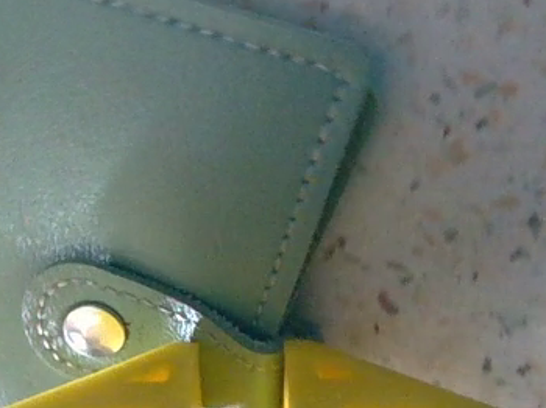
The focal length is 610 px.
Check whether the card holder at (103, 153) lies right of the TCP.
no

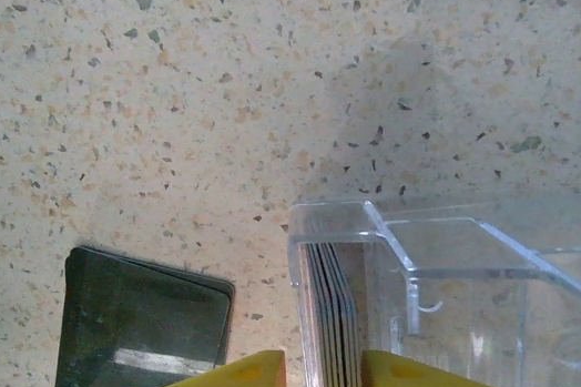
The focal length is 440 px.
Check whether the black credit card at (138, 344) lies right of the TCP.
no

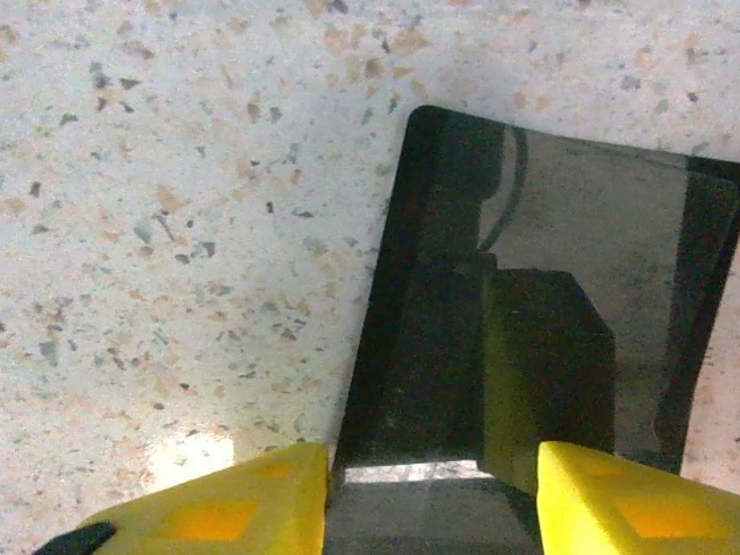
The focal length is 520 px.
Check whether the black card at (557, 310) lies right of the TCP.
yes

